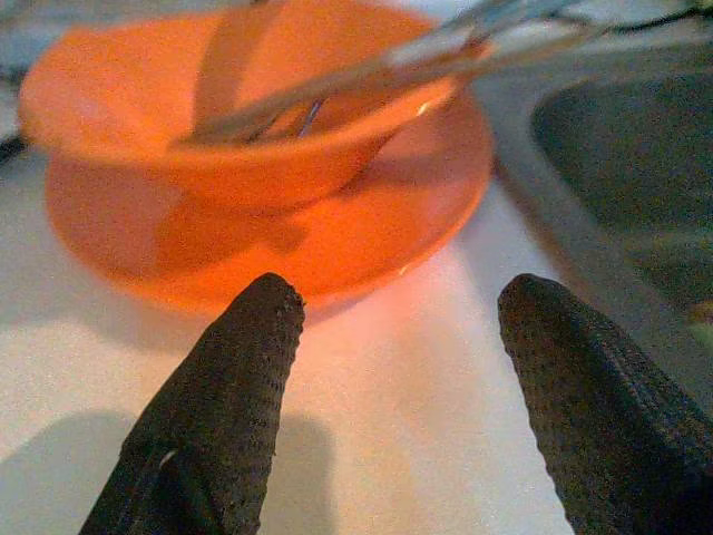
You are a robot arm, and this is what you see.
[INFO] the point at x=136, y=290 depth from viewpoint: 6 inches.
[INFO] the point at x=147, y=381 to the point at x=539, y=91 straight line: 12 inches.
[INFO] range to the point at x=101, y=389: 6 inches.
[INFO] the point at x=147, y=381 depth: 6 inches.
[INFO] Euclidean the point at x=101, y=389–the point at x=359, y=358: 3 inches.
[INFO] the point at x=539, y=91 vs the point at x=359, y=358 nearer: The point at x=359, y=358.
